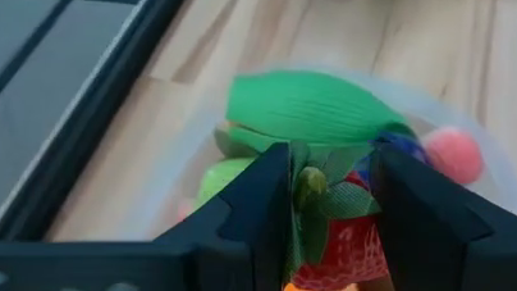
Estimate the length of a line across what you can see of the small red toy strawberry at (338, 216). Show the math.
Actual span ≈ 3.6 cm
Endpoints: (336, 290), (341, 148)
Span in the image = √((341 − 336)² + (290 − 148)²) = 142 px
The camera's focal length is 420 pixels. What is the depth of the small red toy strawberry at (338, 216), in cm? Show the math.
Distance from the camera = focal length × actual span / span in the image = 420 × 3.6 / 142 = 10.6 cm
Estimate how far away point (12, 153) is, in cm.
142.7
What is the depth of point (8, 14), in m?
1.881
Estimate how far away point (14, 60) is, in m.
1.695
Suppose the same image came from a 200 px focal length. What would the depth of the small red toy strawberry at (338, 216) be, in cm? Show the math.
Distance from the camera = focal length × actual span / span in the image = 200 × 3.6 / 142 = 5.1 cm
